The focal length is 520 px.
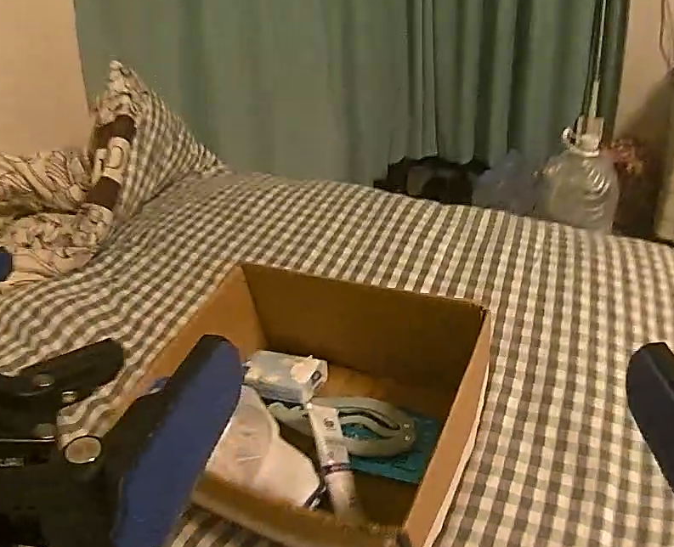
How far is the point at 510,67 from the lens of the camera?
79.07 inches

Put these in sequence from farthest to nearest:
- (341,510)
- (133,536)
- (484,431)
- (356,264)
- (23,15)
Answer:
(23,15), (356,264), (484,431), (341,510), (133,536)

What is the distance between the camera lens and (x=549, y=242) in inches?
23.40

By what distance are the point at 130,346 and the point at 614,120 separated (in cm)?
202.6

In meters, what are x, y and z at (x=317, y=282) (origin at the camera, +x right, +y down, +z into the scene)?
(-0.016, 0.007, 0.433)

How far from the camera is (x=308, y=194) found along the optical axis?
2.493 feet

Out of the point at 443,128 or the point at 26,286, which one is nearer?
the point at 26,286

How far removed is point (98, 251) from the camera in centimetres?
64.6

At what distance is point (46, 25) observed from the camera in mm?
719

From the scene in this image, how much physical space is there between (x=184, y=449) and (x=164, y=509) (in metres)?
0.014

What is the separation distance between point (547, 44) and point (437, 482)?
6.772 feet

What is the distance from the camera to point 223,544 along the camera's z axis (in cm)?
36.6

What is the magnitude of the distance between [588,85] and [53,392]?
2.201m

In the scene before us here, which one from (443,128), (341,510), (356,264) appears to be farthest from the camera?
(443,128)

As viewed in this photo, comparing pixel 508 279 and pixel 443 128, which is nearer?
pixel 508 279

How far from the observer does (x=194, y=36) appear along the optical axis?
1.091m

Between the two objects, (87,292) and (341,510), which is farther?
(87,292)

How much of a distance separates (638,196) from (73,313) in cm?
183.5

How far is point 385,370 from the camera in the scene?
464 millimetres

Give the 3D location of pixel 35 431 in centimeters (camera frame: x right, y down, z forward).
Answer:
(-10.5, 5.7, 15.4)

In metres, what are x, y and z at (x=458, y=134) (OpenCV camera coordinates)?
(0.545, -0.628, 2.278)

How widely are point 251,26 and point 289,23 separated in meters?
0.160

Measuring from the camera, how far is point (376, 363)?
0.465 meters
